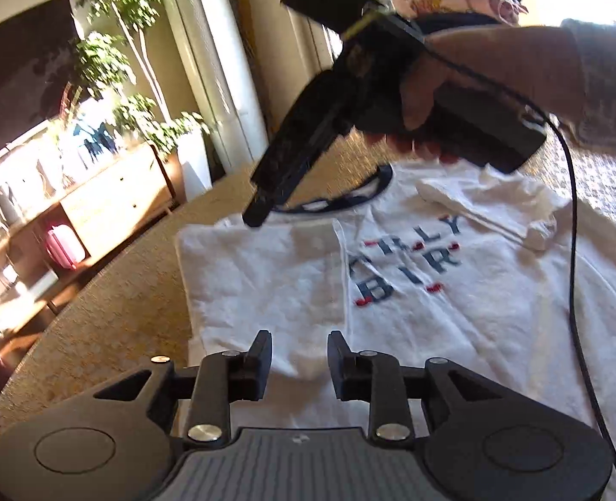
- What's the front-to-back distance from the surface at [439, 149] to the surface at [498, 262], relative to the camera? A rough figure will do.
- 4 cm
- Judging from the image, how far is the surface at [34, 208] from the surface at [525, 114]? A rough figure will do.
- 176 cm
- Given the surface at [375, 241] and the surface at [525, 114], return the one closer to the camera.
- The surface at [525, 114]
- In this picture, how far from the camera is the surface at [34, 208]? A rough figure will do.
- 113 cm
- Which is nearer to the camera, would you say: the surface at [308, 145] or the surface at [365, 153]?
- The surface at [308, 145]
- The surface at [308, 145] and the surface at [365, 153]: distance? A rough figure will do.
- 34 cm
